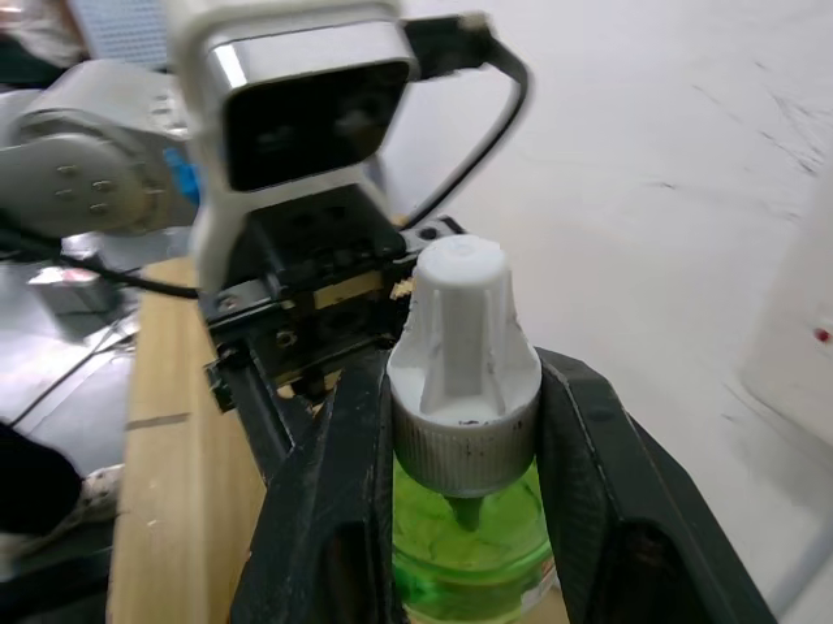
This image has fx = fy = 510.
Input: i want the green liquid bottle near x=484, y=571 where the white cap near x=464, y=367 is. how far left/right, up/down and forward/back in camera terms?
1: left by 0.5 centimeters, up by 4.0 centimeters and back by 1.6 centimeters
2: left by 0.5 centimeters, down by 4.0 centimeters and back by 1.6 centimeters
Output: 1
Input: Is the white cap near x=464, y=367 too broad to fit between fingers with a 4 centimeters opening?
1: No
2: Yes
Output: 1
